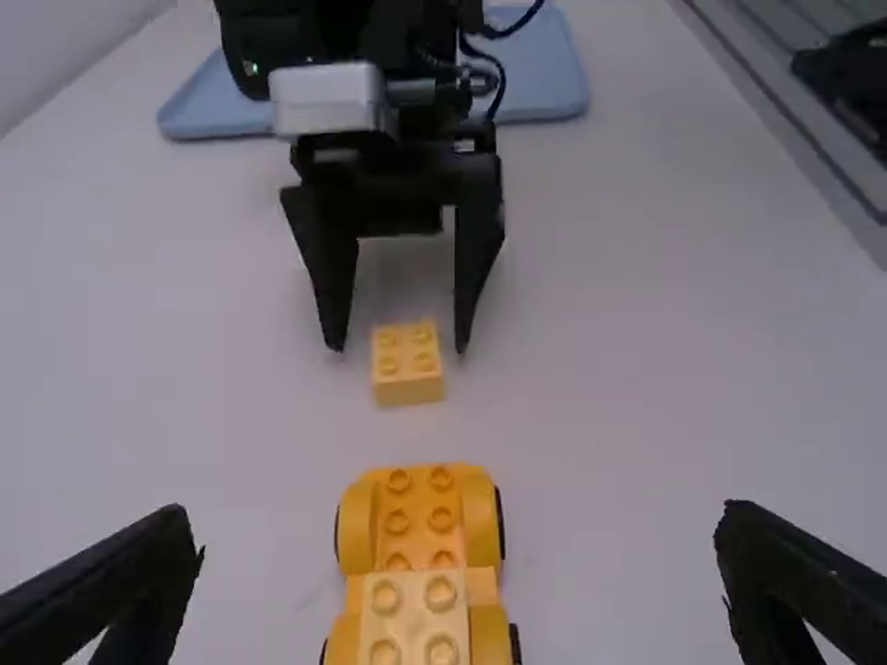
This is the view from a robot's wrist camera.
I need to know whether the block at x=408, y=366 is less than 60 mm from the hand's fingertips. No
